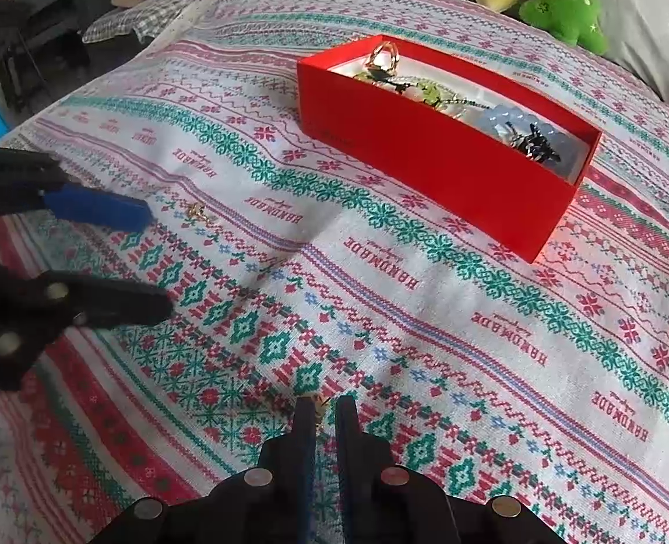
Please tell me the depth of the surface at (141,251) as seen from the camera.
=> Somewhere near 173 mm.
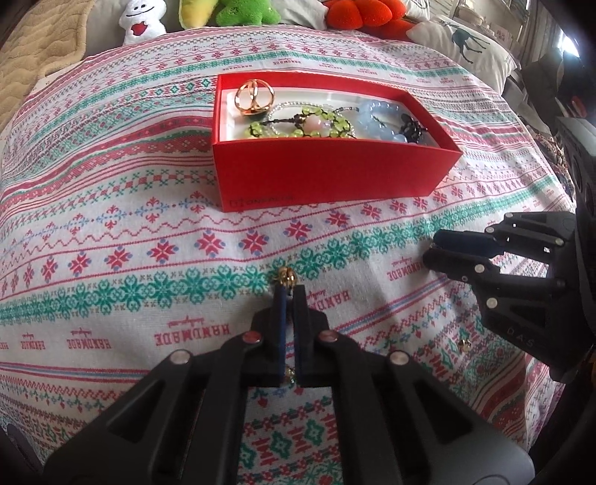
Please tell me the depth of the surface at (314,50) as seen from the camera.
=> Somewhere near 286 mm.
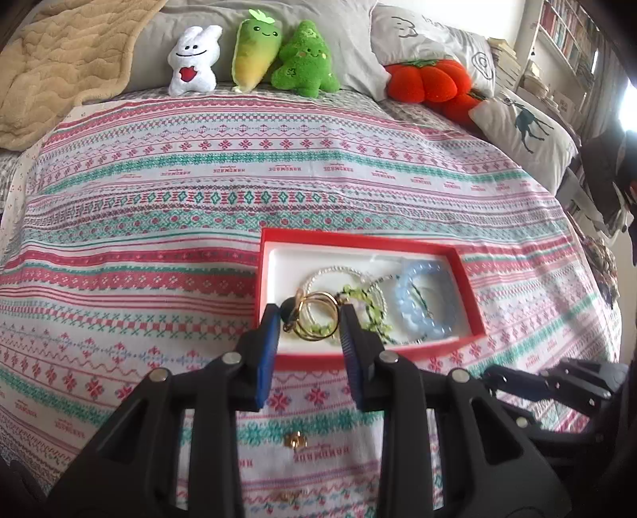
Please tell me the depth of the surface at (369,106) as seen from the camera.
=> Somewhere near 540 mm.
